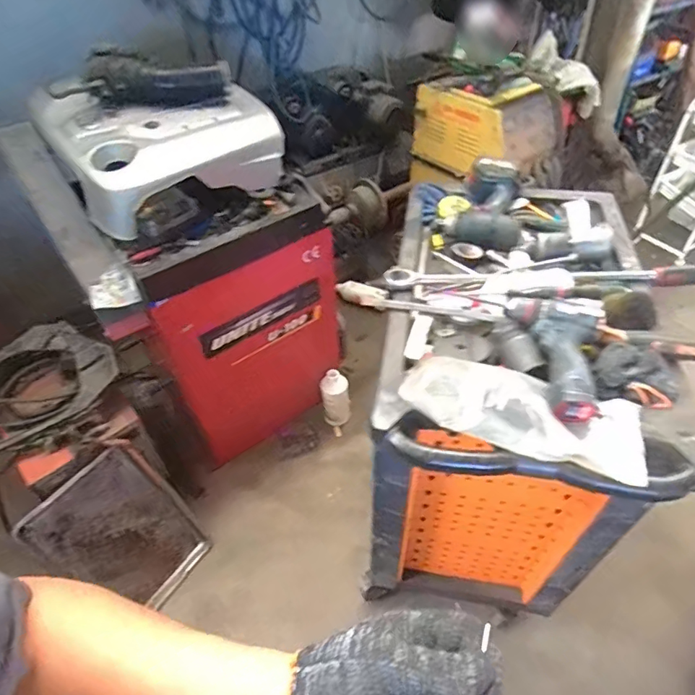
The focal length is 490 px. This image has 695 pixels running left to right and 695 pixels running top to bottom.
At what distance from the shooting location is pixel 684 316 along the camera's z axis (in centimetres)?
235.2

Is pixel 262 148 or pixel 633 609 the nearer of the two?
pixel 262 148

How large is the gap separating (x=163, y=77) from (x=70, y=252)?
471 mm

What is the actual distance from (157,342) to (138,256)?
26.7cm

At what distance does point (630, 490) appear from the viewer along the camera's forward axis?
62.1 cm

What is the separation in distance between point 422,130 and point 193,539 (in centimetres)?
174.0

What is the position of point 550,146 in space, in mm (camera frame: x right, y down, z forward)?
(845, -836, 2015)

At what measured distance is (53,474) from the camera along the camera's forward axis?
1.250 metres

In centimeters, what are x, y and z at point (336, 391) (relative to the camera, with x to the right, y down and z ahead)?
(-4.0, 15.6, 173.2)

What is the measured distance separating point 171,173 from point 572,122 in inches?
81.61

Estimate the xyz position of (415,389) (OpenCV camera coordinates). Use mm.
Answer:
(98, 61, 707)

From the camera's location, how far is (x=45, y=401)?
52.97 inches

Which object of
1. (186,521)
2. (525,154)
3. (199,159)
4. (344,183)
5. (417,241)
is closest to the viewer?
(417,241)

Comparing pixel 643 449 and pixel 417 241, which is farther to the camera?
pixel 417 241

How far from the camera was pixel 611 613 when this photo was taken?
1.616m

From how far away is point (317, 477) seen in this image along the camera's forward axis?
1749mm

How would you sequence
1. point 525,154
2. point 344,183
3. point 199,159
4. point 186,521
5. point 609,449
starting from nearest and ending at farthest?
point 609,449
point 199,159
point 186,521
point 525,154
point 344,183

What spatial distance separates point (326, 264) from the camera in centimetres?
153.4

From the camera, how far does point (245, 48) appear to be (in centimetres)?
196.9

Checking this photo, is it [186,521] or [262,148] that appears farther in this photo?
[186,521]

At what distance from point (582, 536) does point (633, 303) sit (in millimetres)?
462

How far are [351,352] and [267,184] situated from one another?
3.323 feet

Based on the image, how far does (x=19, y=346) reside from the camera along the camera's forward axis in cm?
141.2
